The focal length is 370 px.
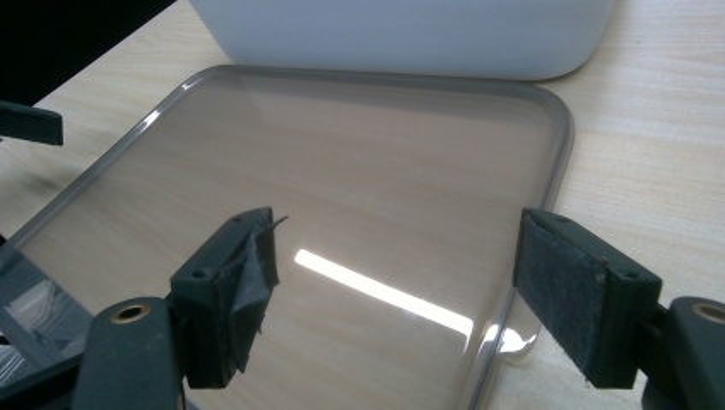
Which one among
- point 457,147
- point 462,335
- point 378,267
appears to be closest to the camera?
point 462,335

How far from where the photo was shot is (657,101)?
181mm

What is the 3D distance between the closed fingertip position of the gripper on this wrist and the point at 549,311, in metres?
0.05

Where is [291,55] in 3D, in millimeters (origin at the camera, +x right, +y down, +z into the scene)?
(-54, -115, 287)

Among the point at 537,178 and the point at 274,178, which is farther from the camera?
the point at 274,178

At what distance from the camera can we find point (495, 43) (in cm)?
20.2

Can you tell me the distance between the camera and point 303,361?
0.15 m

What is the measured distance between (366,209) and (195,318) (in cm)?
13.0

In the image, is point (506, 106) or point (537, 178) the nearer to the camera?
point (537, 178)

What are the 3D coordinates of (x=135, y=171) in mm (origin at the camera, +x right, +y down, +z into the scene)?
(-165, -24, 270)

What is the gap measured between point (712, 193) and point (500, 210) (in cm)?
8.1

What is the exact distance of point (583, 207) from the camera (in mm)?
160

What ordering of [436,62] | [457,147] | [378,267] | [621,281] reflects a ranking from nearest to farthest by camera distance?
[621,281]
[378,267]
[457,147]
[436,62]

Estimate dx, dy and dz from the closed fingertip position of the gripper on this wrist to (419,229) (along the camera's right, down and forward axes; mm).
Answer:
(19, 5, 64)

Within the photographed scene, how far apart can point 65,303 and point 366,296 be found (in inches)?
7.07

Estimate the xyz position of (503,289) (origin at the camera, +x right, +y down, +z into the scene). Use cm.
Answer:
(5.7, 3.4, 15.0)

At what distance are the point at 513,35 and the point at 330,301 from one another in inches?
6.42

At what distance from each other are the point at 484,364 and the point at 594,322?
76 millimetres

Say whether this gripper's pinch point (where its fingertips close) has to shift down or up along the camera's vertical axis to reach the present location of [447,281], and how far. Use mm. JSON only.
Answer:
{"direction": "down", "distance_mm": 26}

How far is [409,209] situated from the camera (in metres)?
0.18

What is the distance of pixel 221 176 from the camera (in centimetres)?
24.0

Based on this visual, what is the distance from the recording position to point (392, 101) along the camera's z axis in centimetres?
23.7

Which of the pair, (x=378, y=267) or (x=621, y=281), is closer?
(x=621, y=281)

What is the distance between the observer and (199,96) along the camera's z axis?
0.31 m

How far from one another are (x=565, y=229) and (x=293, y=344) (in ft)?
0.40

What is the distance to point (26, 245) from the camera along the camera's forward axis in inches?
10.02

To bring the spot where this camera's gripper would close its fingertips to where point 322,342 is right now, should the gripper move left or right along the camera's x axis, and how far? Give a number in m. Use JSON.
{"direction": "left", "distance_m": 0.026}
